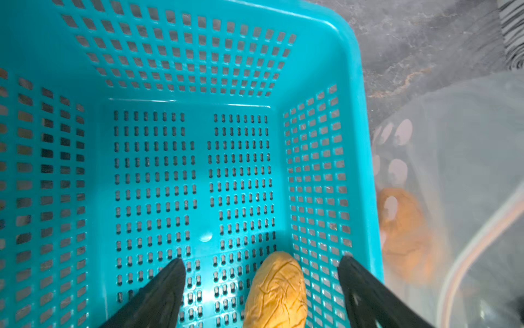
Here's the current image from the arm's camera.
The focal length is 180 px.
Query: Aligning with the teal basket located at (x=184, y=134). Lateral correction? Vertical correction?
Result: The sideways and vertical offset from the gripper's axis to the teal basket located at (x=184, y=134) is 8.6 cm to the left and 2.3 cm up.
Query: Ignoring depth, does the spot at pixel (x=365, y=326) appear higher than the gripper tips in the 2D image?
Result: No.
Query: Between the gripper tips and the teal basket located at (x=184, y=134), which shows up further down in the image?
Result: In the image, the gripper tips appear further down.
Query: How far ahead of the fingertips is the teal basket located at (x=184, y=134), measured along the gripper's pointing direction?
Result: The fingertips would draw even with the teal basket located at (x=184, y=134) after a forward move of 13.8 cm.
